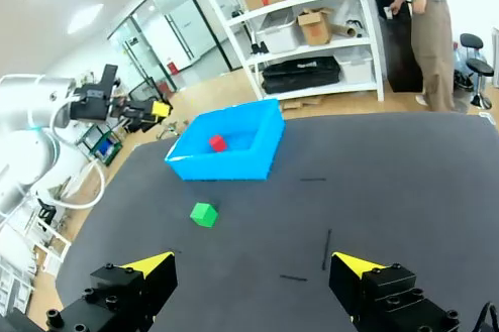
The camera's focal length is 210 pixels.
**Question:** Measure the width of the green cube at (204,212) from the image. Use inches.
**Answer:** Around 2 in, I'd say.

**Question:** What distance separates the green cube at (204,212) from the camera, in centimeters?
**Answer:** I'd estimate 35 cm.

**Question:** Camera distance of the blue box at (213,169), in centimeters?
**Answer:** That's 40 cm.

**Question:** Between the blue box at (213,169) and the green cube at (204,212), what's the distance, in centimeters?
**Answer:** approx 9 cm

